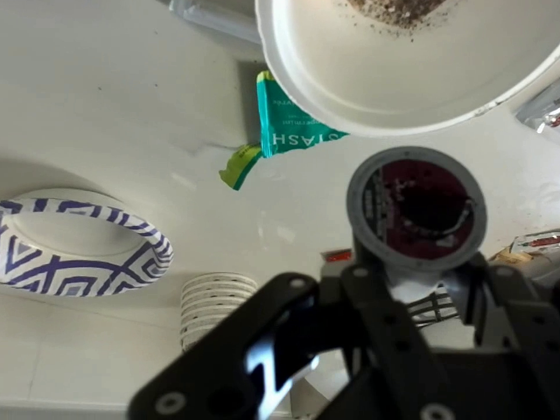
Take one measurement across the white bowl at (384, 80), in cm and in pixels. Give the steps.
Physical size ≈ 14.2 cm
Edge pixels: (270, 68), (548, 68)
Apparent size = 548 − 270 = 278 px
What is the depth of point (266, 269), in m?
0.48
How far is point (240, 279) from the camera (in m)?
0.48
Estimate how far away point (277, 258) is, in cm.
46.3
